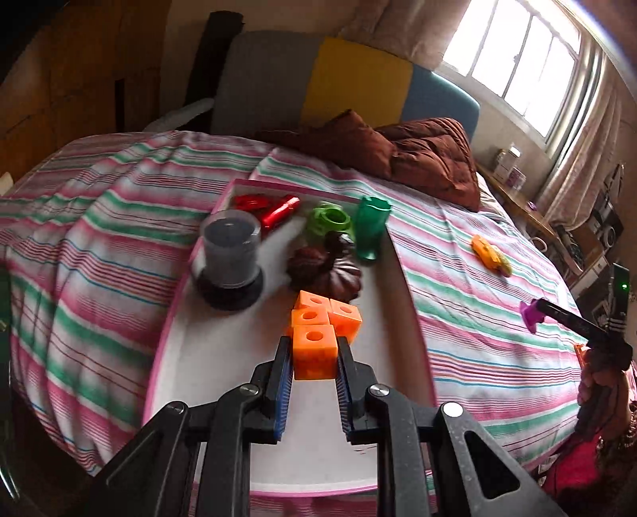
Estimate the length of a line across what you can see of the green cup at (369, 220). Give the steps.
Physical size ~ 7.2 cm
Edges: (358, 258), (377, 197)
Size in the image = sqrt((377 - 358)**2 + (258 - 197)**2) = 64 px
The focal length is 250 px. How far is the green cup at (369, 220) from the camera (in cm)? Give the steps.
Depth = focal length * physical size / size in the image = 250 * 7.2 / 64 = 28.1 cm
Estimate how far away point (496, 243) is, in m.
0.439
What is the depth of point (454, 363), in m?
0.206
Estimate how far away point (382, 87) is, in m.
0.713
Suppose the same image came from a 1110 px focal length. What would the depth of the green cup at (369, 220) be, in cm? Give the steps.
Depth = focal length * physical size / size in the image = 1110 * 7.2 / 64 = 124.9 cm
